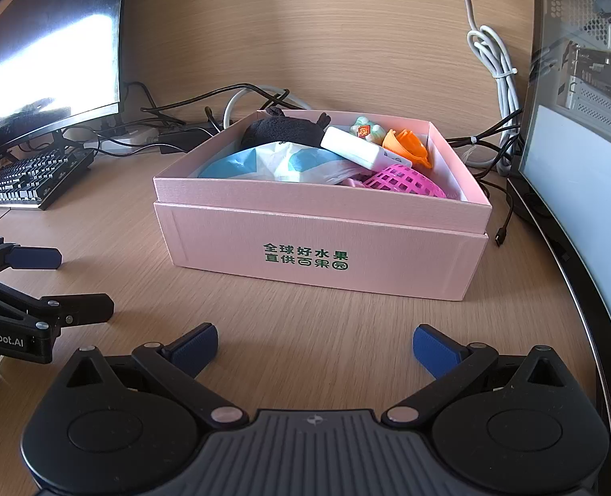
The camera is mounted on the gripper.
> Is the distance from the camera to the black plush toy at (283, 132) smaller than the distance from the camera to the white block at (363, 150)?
Nope.
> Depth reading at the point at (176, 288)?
Around 18.5cm.
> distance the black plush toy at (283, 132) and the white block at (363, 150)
Around 9.3cm.
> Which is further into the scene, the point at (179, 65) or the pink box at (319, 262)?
The point at (179, 65).
